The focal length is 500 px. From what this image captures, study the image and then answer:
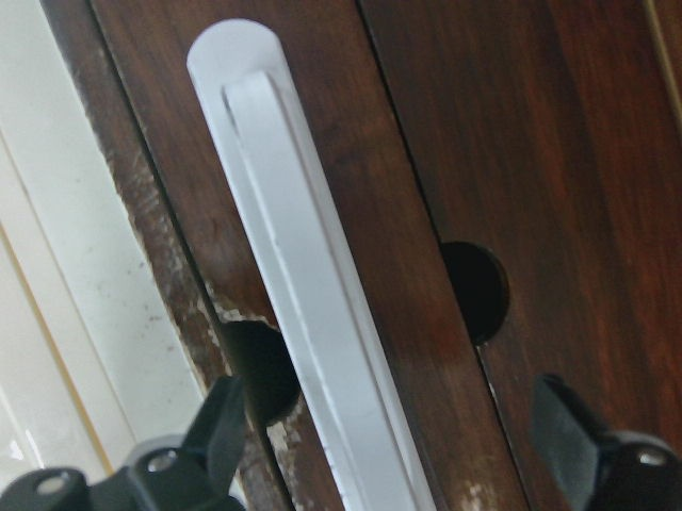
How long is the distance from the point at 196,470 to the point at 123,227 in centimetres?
9.6

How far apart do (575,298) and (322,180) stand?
102 millimetres

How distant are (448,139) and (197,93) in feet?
0.27

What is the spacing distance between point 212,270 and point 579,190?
131 mm

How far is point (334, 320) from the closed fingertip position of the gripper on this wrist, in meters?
0.03

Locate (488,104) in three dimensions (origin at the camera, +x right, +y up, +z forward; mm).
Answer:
(48, 51, 171)

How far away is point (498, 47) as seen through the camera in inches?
6.67

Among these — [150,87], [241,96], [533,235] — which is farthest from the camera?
[533,235]

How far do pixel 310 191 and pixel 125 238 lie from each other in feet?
0.23

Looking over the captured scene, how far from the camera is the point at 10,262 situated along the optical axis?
6.29 inches

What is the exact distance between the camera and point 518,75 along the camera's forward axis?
171 millimetres

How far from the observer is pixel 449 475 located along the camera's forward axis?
180mm

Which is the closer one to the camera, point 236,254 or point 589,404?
point 236,254

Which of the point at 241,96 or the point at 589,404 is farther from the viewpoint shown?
the point at 589,404

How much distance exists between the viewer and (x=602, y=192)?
17.9 centimetres

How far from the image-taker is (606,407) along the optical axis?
0.612ft

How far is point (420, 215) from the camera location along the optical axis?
0.562 ft

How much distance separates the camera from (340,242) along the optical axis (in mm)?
151

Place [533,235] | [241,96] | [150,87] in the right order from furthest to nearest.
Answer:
1. [533,235]
2. [150,87]
3. [241,96]

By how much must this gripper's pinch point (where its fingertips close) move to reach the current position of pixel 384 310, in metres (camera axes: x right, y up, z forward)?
(0.000, 0.019, 0.013)

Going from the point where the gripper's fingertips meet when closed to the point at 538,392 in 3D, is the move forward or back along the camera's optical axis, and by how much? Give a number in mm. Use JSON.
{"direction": "back", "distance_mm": 28}

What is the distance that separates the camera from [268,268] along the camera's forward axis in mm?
145

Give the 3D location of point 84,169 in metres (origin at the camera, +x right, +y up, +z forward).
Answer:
(-0.085, 0.027, 0.159)

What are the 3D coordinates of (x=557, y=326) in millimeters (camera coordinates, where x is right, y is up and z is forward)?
(76, -26, 181)

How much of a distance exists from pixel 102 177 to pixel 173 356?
6.3 cm

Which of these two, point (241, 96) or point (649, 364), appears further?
point (649, 364)

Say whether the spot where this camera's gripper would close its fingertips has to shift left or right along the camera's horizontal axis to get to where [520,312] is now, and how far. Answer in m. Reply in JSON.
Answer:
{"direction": "right", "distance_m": 0.050}
